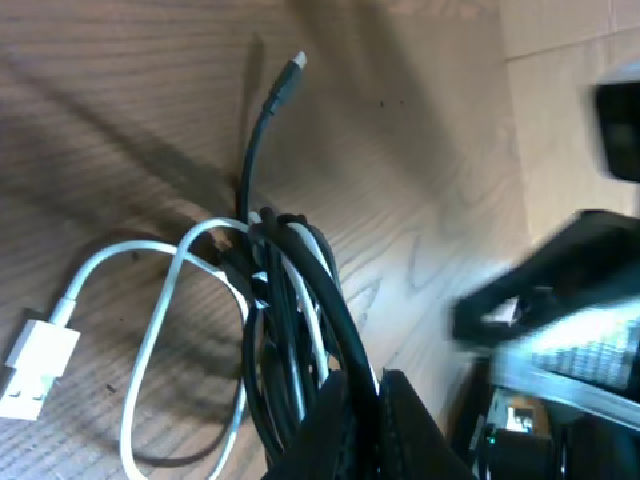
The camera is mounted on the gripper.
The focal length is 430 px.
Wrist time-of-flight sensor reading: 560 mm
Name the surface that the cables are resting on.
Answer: A brown wooden surface
What is the depth value of the white USB plug near (34, 367)? Give it in m.
Answer: 0.136
What's the depth to pixel (430, 195)? Give it in m.
Answer: 0.409
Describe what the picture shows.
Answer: A bundle of black and white cables lies on a brown wood-grain surface, with a white USB plug at the left and blurry dark objects at the right.
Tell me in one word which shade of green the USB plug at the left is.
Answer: White
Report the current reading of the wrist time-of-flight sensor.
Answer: 560 mm
